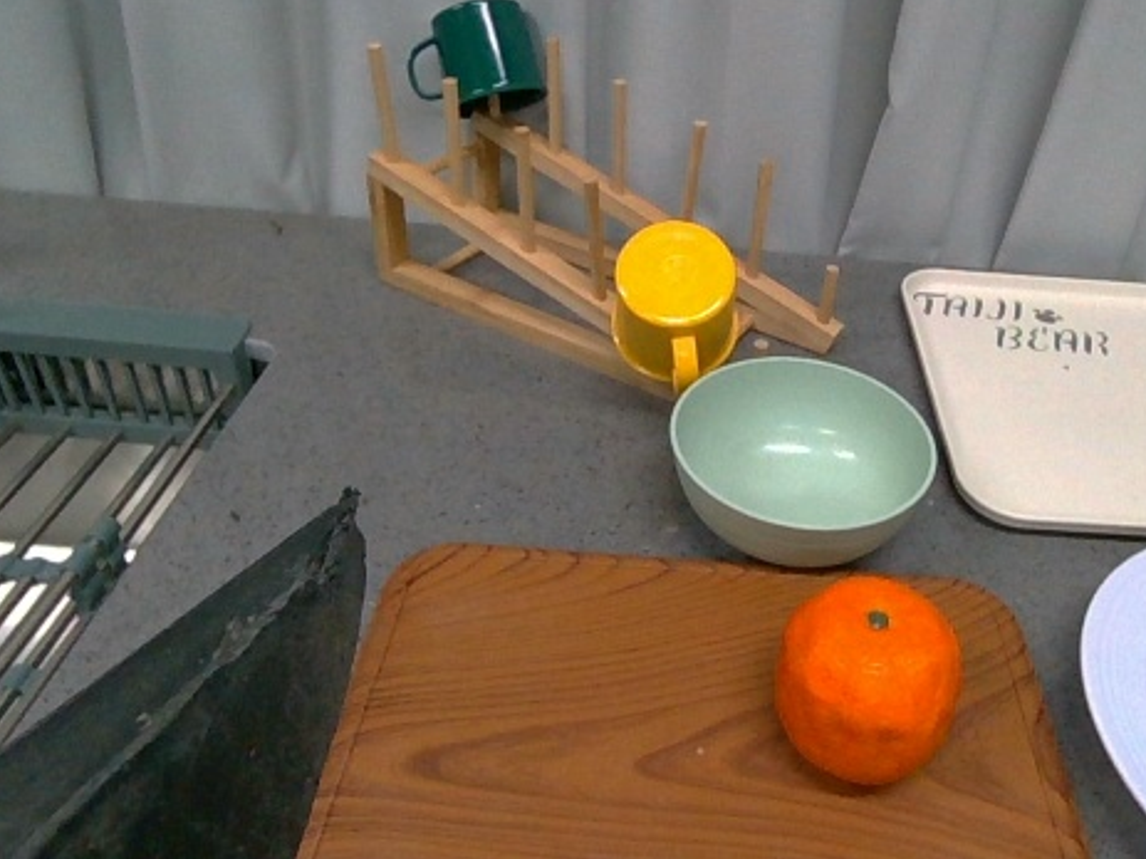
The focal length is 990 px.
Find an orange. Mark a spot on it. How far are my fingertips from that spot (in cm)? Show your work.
Where the fingertips would meet: at (777, 541), depth ≈ 10.2 cm
Orange: at (870, 677), depth ≈ 36.4 cm
Ahead = object depth - fingertip depth = 36.4 - 10.2 = 26.2 cm
Right of the fingertips ≈ 6.1 cm
Down from the fingertips ≈ 9.8 cm
Total distance = sqrt(ahead^2 + right^2 + down^2) = sqrt(26.2^2 + 6.1^2 + 9.8^2) = 28.6 cm
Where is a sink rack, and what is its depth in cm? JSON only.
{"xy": [38, 471], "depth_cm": 64.1}
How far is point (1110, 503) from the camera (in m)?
0.56
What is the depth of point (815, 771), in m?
0.40
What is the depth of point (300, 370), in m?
0.64
